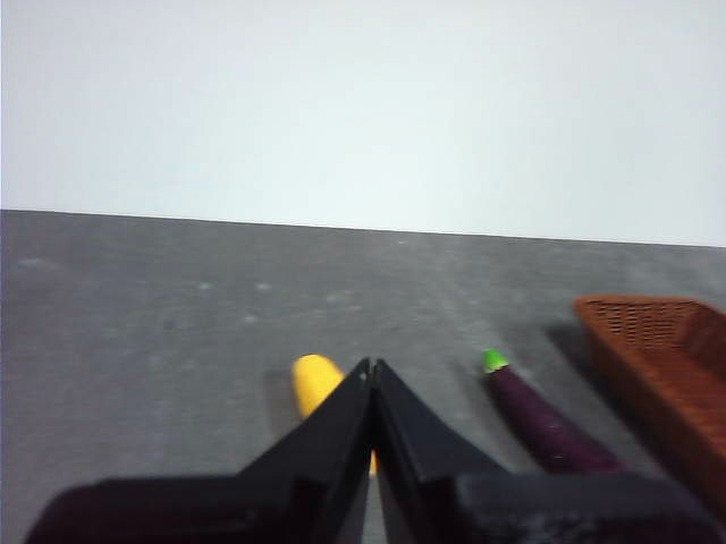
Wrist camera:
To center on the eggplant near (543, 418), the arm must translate right.
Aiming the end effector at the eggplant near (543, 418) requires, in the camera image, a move down.
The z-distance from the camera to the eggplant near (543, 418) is 42.1 centimeters.
